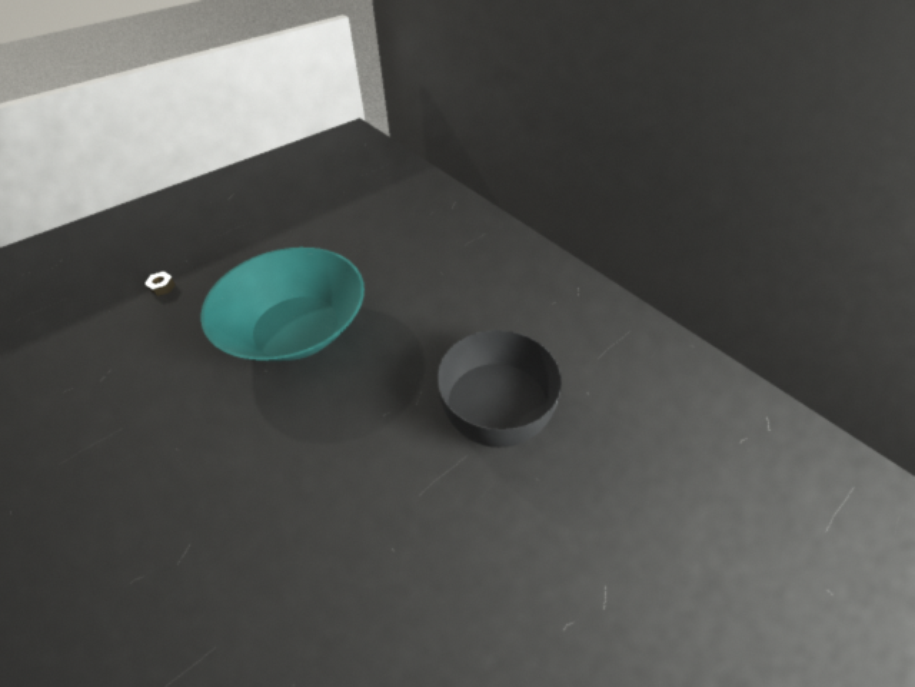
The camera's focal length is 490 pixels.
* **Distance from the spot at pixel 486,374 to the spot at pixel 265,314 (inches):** 13.6
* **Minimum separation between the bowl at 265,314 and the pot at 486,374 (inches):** 5.3
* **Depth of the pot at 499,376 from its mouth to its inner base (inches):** 2.2
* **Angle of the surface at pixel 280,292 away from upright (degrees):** 41
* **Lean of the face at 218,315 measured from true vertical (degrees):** 36
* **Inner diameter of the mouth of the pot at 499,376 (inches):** 5.6
